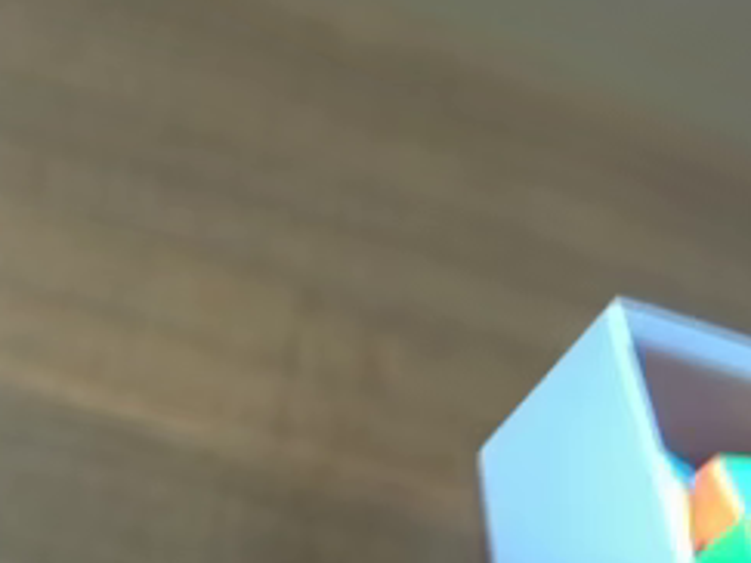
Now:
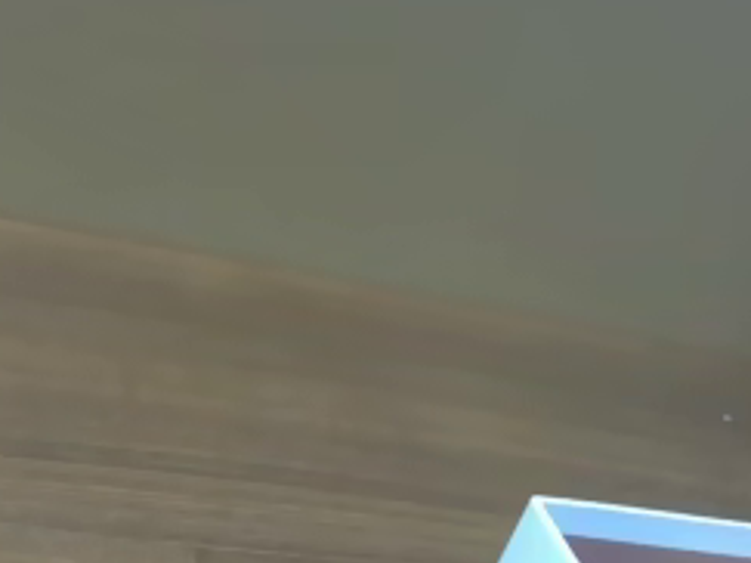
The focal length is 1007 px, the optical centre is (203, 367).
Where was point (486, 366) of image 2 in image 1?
[617, 159]
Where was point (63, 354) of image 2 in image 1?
[209, 85]
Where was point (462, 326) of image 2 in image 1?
[603, 113]
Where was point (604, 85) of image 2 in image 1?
out of view
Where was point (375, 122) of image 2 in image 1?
out of view
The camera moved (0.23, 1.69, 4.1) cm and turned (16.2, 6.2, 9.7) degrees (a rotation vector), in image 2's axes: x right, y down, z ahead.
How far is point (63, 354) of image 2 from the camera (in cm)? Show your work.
Same point in image 1: (209, 85)
Lens distortion: small
With the camera's turn undone = (209, 85) rotated by (-16.2, -6.2, -9.7) degrees = (79, 387)
Disparity in y = 387 − 354 = 33 px
Pixels from centre = 387 − 367 = 20 px
Depth = (focal length × move down − pixels from centre × move ahead) ÷ disparity = (1007 × 1.69 − 20 × 4.1) ÷ 33 = (1701.83 − 82) ÷ 33 = 1619.83 ÷ 33 = 49.1 cm
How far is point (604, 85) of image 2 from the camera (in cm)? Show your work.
Same point in image 1: out of view, so can't triangulate
Estimated depth ≈ 60.3 cm
